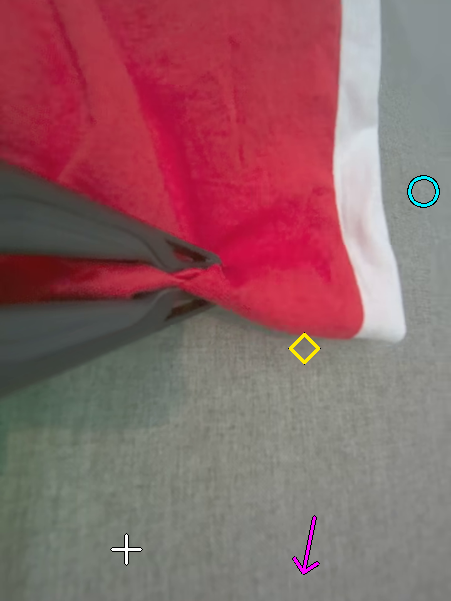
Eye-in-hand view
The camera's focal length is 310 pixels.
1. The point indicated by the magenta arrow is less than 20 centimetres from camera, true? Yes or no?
yes
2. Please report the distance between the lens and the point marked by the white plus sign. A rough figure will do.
about 9 centimetres
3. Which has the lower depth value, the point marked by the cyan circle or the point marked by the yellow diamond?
the point marked by the yellow diamond
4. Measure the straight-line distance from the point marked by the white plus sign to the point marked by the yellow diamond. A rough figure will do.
about 8 centimetres
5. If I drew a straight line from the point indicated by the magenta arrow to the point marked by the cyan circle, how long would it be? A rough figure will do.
about 19 centimetres
